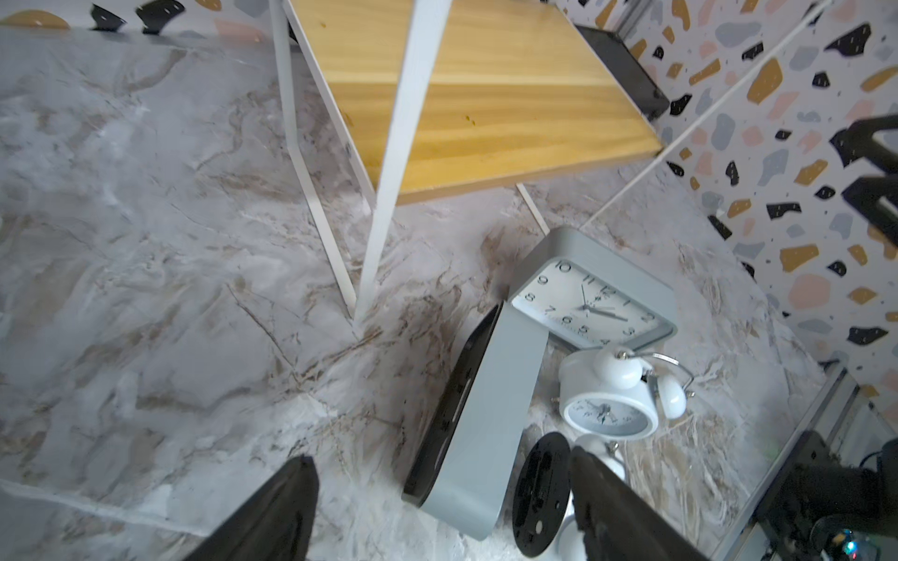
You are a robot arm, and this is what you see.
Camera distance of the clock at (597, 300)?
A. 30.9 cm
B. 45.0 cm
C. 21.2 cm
A. 30.9 cm
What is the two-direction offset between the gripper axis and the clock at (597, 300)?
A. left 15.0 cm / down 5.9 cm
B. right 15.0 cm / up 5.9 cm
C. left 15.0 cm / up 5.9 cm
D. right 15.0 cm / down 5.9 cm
D. right 15.0 cm / down 5.9 cm
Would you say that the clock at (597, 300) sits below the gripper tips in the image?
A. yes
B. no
B. no
